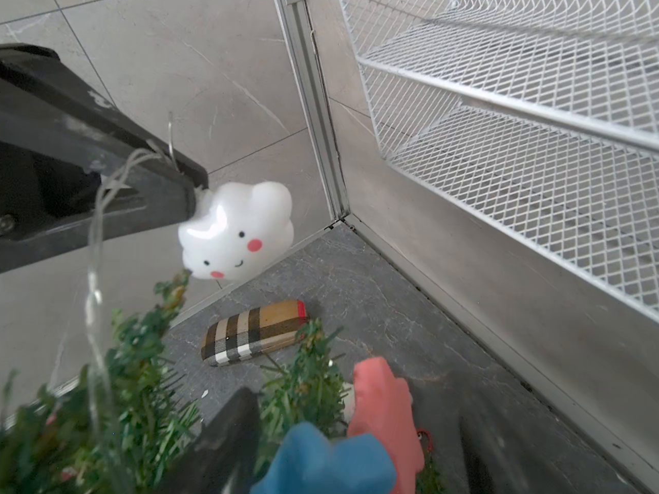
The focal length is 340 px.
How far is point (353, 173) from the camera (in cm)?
65.5
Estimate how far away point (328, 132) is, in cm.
65.1
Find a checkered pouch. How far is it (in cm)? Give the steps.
Pixel: (260, 330)
Edge pixels: (200, 349), (306, 315)
Apparent size = √((306 − 200)² + (349 − 315)²) = 111 px
True size ≈ 15.2 cm
Depth = focal length × true size / apparent size = 340 × 15.2 / 111 = 46.6 cm
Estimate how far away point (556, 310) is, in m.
0.361
